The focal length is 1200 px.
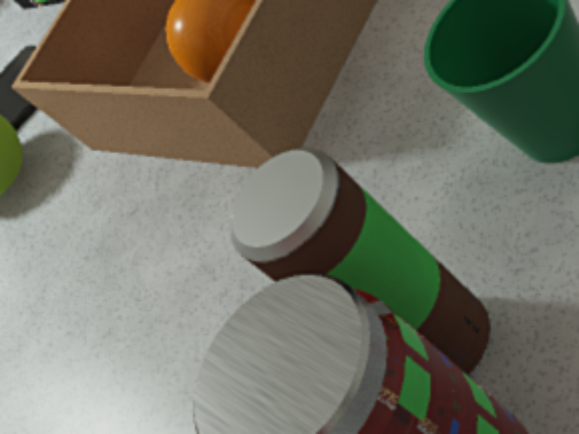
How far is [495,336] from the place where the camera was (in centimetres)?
54.7

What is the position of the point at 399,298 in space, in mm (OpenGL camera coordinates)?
(46, -34, -497)

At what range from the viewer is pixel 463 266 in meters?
0.582

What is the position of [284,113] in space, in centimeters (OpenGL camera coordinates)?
(-0.3, 6.0, -69.5)

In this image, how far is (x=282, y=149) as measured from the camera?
69.7cm

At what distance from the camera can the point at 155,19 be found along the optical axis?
866 mm

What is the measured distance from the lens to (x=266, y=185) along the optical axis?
0.486m

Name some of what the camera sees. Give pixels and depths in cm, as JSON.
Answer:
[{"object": "jar", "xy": [366, 432], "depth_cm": 41.3}, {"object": "can", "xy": [354, 246], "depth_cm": 47.4}]

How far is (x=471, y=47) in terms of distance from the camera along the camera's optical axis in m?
0.581

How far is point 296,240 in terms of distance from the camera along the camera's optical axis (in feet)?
1.514

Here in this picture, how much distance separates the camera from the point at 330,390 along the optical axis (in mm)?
410
